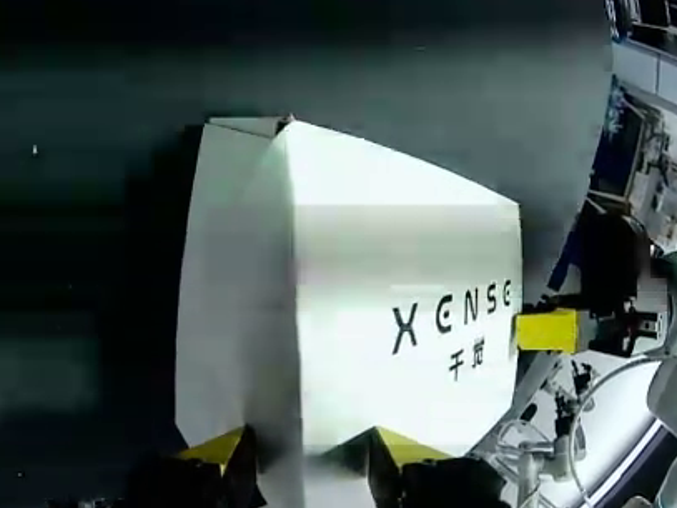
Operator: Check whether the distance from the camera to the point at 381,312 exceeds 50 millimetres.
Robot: yes
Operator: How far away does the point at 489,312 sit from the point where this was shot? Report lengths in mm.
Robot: Approximately 173 millimetres.
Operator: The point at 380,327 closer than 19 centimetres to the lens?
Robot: yes
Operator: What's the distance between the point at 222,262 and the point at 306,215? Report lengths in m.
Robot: roughly 0.034 metres
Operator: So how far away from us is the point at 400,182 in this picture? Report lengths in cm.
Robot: 10.9 centimetres.
